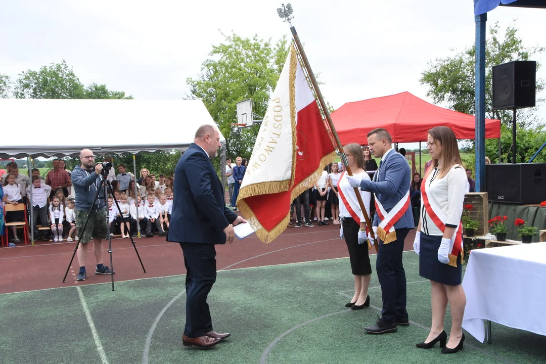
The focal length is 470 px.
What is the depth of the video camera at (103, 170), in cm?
623.8
